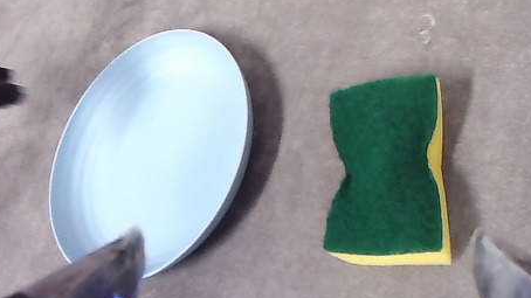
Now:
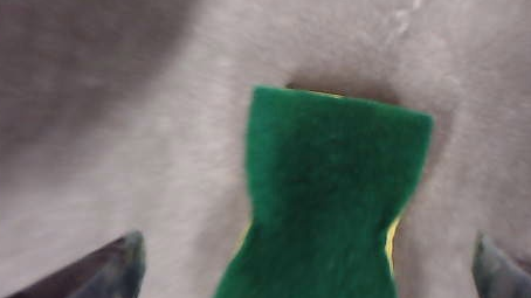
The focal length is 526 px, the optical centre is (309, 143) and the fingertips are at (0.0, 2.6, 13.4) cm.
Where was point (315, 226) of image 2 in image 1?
[374, 157]
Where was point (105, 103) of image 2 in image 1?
[263, 142]
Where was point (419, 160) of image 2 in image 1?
[432, 102]
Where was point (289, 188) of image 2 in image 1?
[356, 142]
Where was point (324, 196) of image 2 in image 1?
[375, 138]
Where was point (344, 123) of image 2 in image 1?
[379, 93]
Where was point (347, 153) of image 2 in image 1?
[384, 110]
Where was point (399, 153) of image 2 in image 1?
[418, 101]
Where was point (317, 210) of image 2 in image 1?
[373, 147]
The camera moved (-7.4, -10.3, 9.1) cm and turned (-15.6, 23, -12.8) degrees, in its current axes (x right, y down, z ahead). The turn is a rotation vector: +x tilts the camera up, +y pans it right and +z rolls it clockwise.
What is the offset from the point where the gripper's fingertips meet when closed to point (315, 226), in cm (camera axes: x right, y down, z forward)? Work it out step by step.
Same point in image 1: (374, 157)
Lens distortion: small
Corrected for the turn = (374, 157) rotated by (15.6, -23, 12.8) degrees = (170, -1)
Shift in y = -1 - 226 = -227 px
Pixels from centre = -1 - 143 = -144 px
Depth = (focal length · move down - pixels from centre · move ahead) / shift = (526 · (-10.3) - (-144) · 9.1) / (-227) = (-5417.8 - (-1310.4)) / (-227) = -4107.4 / (-227) = 18.1 cm
Right of the camera = (x - centre x) · depth / focal length = (315 - 309) · 18.1 / 526 = 0.2 cm
Down from the camera = (y - centre y) · depth / focal length = (226 - 143) · 18.1 / 526 = 2.9 cm
From the fingertips = (right, down, depth) - fingertips = (0.2, 2.9, 18.1) - (0.0, 2.6, 13.4) = (0.2, 0.3, 4.7) cm
Between the fingers? no
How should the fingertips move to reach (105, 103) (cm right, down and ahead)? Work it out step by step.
Same point in image 1: (263, 142)
Lens distortion: small
Corrected for the turn = (263, 142) rotated by (15.6, -23, 12.8) degrees = (42, -55)
Shift in y = -55 - 103 = -158 px
Pixels from centre = -55 - 143 = -198 px
Depth = (focal length · move down - pixels from centre · move ahead) / shift = (526 · (-10.3) - (-198) · 9.1) / (-158) = (-5417.8 - (-1801.8)) / (-158) = -3616 / (-158) = 22.9 cm
Right of the camera = (x - centre x) · depth / focal length = (105 - 309) · 22.9 / 526 = -8.9 cm
Down from the camera = (y - centre y) · depth / focal length = (103 - 143) · 22.9 / 526 = -1.7 cm
From the fingertips = (right, down, depth) - fingertips = (-8.9, -1.7, 22.9) - (0.0, 2.6, 13.4) = (-8.9, -4.3, 9.5) cm
Between the fingers? no
